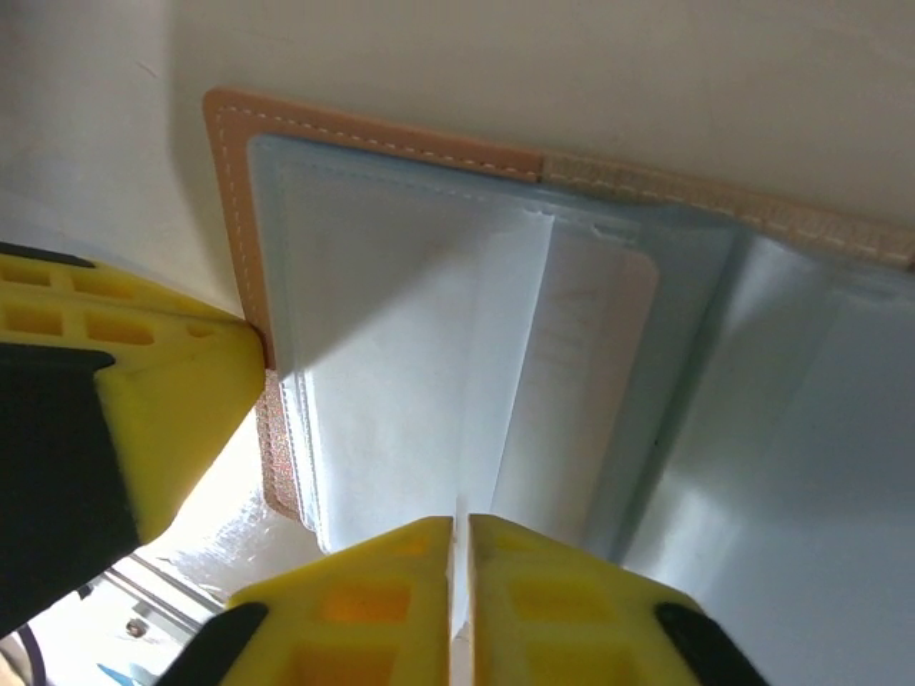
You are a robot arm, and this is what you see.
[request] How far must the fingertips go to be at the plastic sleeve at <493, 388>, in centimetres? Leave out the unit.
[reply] 2.7
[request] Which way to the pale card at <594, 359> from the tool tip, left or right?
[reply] right
